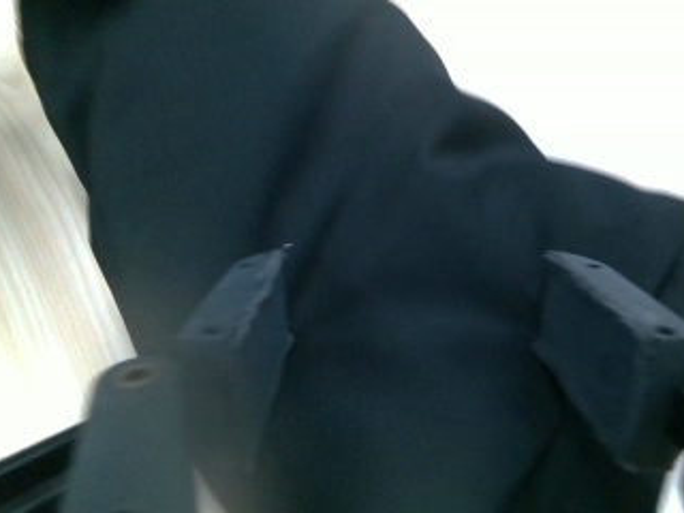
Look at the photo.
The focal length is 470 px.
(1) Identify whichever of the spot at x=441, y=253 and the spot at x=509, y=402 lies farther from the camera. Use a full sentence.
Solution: As for the spot at x=441, y=253 and the spot at x=509, y=402, the farther away is the spot at x=441, y=253.
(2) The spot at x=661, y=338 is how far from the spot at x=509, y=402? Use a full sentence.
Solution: Measured in 3D, the distance from the spot at x=509, y=402 to the spot at x=661, y=338 is 2.0 inches.
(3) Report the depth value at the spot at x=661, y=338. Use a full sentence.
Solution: The distance from the camera to the spot at x=661, y=338 is 2.6 inches.
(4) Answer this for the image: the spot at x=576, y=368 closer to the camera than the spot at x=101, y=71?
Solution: yes
